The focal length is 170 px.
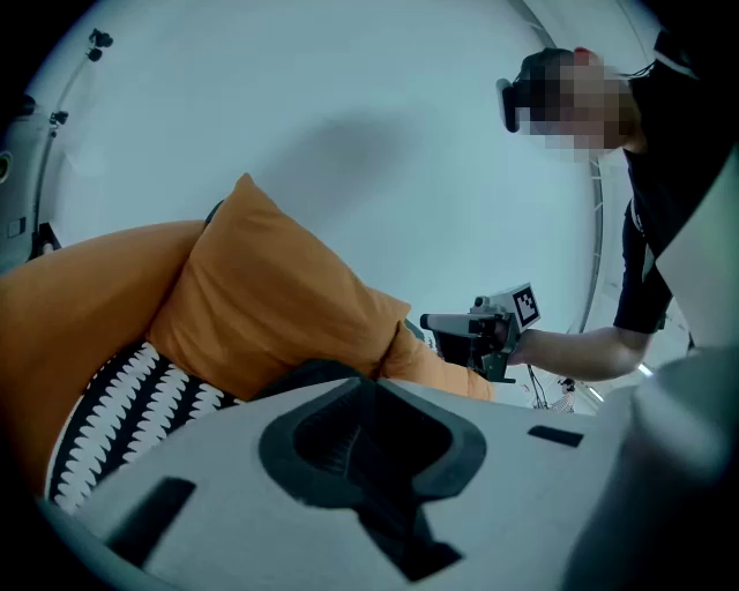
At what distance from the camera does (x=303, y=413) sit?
0.063 metres

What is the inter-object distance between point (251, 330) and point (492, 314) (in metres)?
0.395

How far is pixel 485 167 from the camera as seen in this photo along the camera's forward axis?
539 millimetres

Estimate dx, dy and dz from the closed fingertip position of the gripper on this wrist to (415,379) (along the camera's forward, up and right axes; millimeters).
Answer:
(276, -150, 98)

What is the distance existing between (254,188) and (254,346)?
0.289 meters

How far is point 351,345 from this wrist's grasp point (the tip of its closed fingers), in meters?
0.239

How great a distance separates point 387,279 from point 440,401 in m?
0.569

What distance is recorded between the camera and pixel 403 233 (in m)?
0.574

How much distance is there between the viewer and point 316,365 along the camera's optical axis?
0.928 ft

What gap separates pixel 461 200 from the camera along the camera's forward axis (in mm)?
576

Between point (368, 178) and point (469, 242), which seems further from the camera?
point (469, 242)

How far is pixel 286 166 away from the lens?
1.273 ft

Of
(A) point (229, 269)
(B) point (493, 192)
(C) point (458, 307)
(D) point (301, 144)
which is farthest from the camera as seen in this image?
(C) point (458, 307)

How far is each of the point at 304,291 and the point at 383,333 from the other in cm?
19.7

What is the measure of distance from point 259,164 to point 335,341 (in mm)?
503

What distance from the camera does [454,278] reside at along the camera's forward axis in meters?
0.726

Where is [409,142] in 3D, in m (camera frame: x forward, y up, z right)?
(0.442, 0.480, 0.121)

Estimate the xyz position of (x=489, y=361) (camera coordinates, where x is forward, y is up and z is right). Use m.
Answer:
(0.239, -0.109, 0.190)

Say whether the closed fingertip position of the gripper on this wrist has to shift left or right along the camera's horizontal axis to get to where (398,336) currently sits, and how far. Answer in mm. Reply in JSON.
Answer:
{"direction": "right", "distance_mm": 61}

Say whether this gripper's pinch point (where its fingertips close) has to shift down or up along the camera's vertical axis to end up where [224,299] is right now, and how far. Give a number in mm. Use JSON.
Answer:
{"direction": "up", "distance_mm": 45}

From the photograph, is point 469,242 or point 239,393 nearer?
point 239,393

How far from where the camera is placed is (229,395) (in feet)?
0.734

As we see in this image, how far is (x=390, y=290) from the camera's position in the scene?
652mm

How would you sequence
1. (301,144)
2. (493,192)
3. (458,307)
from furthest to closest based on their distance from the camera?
1. (458,307)
2. (493,192)
3. (301,144)

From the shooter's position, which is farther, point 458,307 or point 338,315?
point 458,307

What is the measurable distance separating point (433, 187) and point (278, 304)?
593 millimetres

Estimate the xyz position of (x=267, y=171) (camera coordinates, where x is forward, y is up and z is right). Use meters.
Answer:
(0.376, 0.335, -0.282)
